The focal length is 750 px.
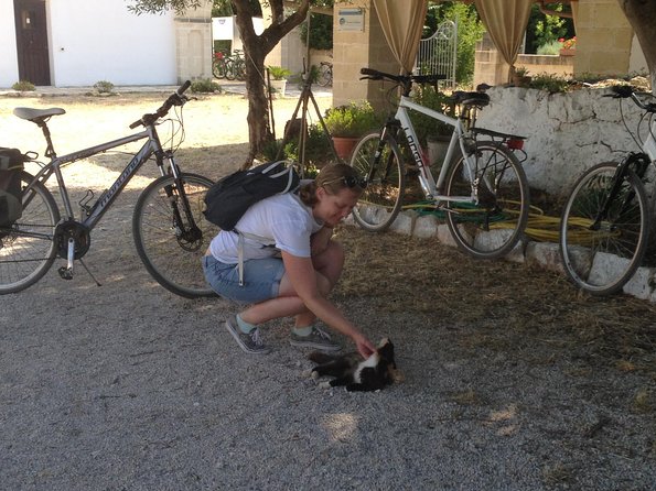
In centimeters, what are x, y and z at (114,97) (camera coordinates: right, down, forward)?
(-551, -382, 1936)

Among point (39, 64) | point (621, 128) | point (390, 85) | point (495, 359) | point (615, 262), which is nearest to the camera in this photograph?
point (495, 359)

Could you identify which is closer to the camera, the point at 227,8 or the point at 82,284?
the point at 82,284

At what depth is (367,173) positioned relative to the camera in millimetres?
6369

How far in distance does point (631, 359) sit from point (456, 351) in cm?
86

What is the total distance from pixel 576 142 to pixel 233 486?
15.9 feet

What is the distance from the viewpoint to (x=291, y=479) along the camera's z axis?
2.76m

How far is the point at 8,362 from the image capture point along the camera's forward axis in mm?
3842

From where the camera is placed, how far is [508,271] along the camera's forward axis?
16.8ft

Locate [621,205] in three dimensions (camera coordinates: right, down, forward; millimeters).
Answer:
(1799, -247, 4595)

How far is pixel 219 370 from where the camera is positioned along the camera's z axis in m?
3.70

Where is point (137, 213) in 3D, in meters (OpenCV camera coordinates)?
(-1.17, -0.20, 4.62)

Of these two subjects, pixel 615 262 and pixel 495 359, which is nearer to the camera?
pixel 495 359

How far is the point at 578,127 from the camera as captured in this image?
21.2 feet

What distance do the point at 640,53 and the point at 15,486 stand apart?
1030cm

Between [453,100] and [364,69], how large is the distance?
103 cm

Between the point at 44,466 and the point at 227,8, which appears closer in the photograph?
the point at 44,466

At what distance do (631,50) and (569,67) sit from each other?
6.56m

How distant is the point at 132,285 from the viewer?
5.02 m

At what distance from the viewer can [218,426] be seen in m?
3.14

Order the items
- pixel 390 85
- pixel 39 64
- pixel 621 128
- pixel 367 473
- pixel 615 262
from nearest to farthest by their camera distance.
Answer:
pixel 367 473 < pixel 615 262 < pixel 621 128 < pixel 390 85 < pixel 39 64

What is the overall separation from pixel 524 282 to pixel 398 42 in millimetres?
5504

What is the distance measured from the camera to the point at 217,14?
29.5 m
